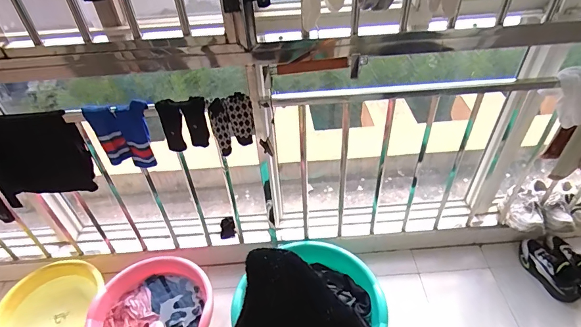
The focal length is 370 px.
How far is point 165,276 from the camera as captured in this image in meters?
1.502

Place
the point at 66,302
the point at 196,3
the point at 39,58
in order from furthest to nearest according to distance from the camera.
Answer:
the point at 66,302 > the point at 196,3 > the point at 39,58

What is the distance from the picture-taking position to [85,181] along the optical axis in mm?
1192

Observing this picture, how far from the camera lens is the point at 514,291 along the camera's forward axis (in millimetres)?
1499

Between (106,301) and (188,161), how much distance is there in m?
0.758

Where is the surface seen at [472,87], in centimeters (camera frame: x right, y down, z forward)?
(53.4, -22.5, 109.3)

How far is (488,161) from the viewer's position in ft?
4.720

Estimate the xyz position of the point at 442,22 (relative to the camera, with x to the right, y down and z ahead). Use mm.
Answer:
(414, -384, 1013)

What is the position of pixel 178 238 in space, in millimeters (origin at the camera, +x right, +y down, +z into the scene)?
(-477, 320, 1582)

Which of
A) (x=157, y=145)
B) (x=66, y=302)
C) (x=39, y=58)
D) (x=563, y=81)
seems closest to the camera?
(x=39, y=58)

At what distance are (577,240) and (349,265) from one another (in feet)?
3.780

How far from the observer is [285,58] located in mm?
991

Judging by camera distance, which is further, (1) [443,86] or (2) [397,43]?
(1) [443,86]

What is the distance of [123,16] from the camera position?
3.018ft

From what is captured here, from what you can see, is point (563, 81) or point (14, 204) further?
point (14, 204)

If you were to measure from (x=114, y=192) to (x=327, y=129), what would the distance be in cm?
116.8

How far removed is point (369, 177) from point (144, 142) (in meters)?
1.232

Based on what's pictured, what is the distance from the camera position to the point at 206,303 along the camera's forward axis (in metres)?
1.382

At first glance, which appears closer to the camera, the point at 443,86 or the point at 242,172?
the point at 443,86

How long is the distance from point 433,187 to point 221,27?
4.591 feet

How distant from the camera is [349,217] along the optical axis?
160.7 cm

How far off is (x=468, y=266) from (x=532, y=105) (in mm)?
741

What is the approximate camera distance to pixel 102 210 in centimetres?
185.8
